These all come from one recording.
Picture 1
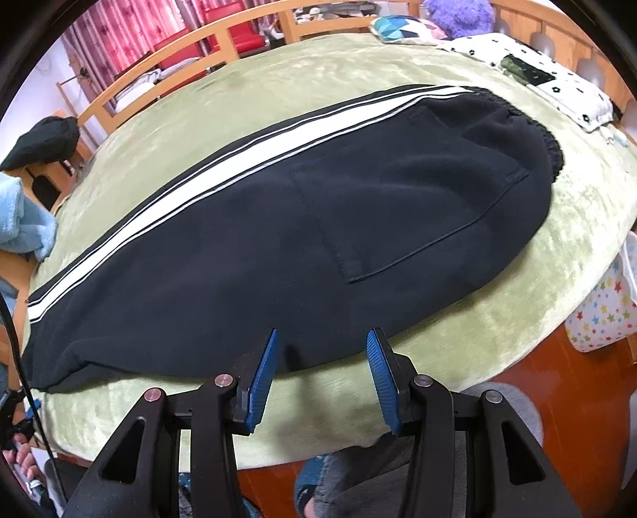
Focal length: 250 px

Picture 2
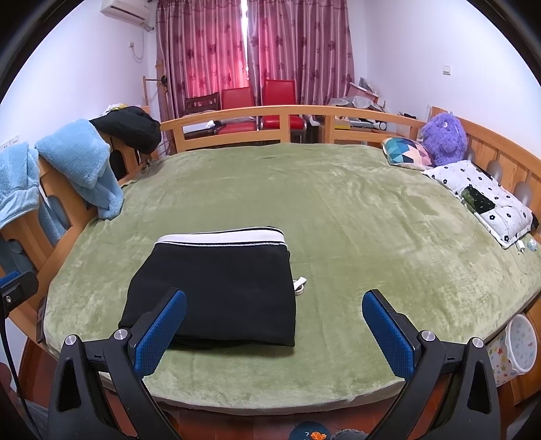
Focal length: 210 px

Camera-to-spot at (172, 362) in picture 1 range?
The depth is 0.158 metres.
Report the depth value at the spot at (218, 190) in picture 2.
The depth is 0.764 metres.
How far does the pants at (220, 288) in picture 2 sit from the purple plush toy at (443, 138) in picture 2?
1.396 metres
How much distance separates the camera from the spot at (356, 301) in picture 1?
0.150 metres or so.
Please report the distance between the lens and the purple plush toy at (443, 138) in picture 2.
Looks like 0.861 metres.
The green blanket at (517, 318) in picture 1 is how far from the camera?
0.142 metres from the camera.
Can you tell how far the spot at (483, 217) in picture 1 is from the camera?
I'd estimate 0.143 metres.
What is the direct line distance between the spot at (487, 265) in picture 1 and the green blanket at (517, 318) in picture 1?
It comes to 0.057 metres.
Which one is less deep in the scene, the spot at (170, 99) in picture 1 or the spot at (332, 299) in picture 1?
It looks like the spot at (332, 299) in picture 1 is nearer.
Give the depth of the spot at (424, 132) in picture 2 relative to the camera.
It's roughly 1.007 metres from the lens.
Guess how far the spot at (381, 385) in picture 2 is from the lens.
Depth: 0.233 metres.
